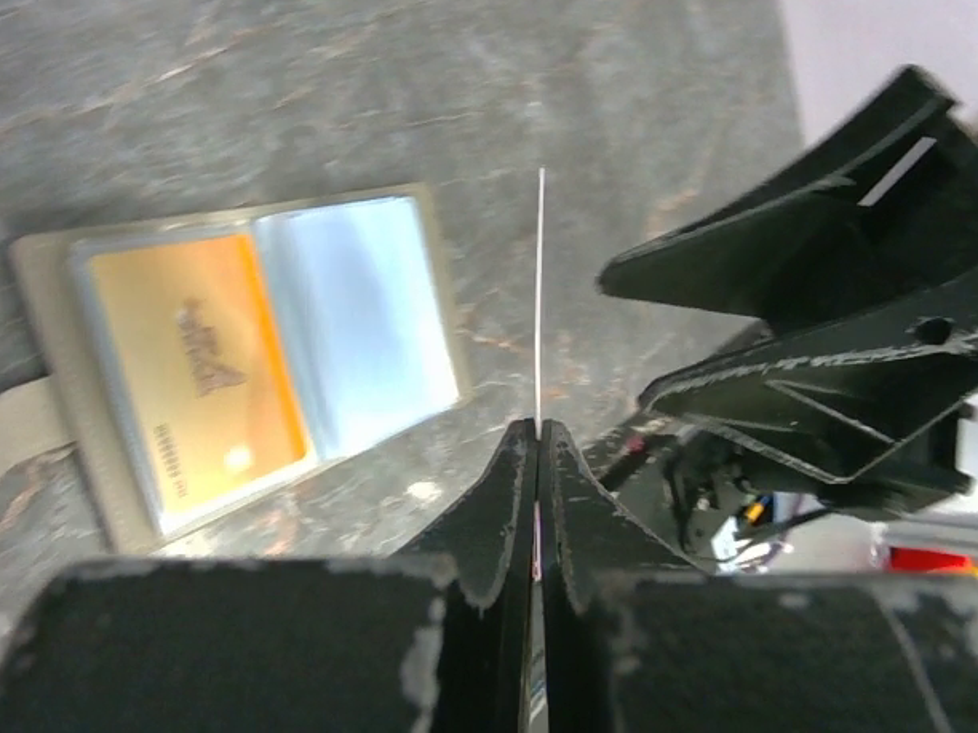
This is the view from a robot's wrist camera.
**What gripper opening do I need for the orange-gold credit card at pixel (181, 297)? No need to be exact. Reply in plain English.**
About 5 centimetres, judging by the image.

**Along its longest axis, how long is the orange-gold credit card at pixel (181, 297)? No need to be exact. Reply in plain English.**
Maybe 9 centimetres.

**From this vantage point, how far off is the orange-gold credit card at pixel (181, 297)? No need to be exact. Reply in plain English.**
Somewhere near 23 centimetres.

